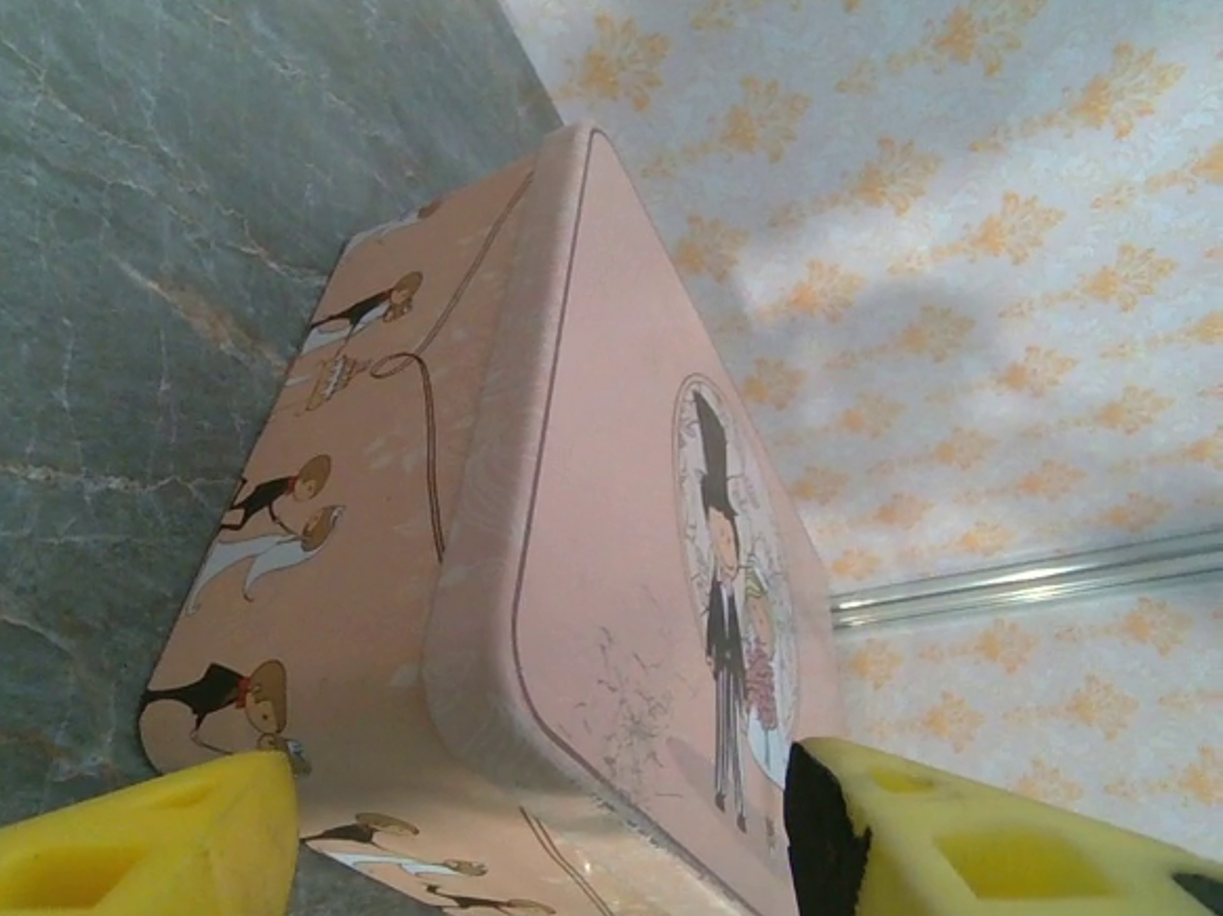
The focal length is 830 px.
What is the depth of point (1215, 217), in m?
0.521
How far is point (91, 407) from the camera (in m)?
0.166
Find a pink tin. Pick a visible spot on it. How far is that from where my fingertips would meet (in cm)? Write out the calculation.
Where the fingertips would meet: at (549, 784), depth ≈ 9.4 cm
Pink tin: at (594, 498), depth ≈ 16.2 cm
Forward = object depth − fingertip depth = 16.2 − 9.4 = 6.8 cm
Right of the fingertips ≈ 1.0 cm
Down from the fingertips ≈ -3.1 cm
Total distance = √(forward² + right² + down²) = √(6.8² + 1.0² + (-3.1)²) = 7.5 cm
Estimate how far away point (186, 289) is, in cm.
19.5
